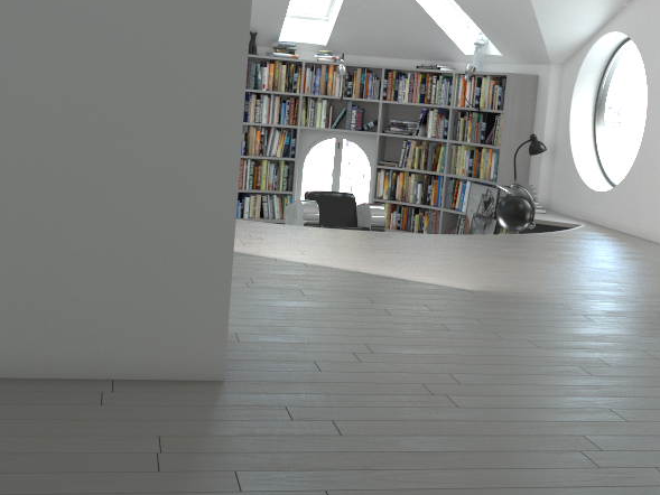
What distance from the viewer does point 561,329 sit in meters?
4.57

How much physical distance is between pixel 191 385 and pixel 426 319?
5.07 ft

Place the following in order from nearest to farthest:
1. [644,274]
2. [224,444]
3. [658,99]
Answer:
[224,444], [644,274], [658,99]

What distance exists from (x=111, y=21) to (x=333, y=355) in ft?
4.92

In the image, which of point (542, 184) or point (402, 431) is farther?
point (542, 184)

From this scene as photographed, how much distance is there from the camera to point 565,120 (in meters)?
9.82

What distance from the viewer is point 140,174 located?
3219mm

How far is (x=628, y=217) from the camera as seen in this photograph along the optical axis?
28.1 feet

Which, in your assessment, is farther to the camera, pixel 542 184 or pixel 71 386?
pixel 542 184

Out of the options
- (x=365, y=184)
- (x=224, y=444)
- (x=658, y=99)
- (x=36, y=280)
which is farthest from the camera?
(x=365, y=184)

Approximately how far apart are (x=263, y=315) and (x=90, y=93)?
5.09 feet

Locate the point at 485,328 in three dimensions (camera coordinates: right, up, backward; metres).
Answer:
(0.70, -0.36, -4.47)

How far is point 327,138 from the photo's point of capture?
1202 centimetres

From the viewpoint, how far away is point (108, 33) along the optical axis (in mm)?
3124

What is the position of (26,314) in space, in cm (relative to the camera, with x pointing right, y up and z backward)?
(-97, -21, -322)

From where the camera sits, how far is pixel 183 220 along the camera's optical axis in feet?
10.7

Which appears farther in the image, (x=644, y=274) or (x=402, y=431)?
(x=644, y=274)

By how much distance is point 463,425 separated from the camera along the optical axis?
10.2 feet

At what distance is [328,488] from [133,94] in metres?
1.41

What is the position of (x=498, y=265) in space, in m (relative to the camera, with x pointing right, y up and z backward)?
(1.06, -0.12, -6.25)

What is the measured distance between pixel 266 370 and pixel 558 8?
244 inches

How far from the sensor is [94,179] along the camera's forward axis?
3.19 meters

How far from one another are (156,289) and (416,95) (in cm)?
834
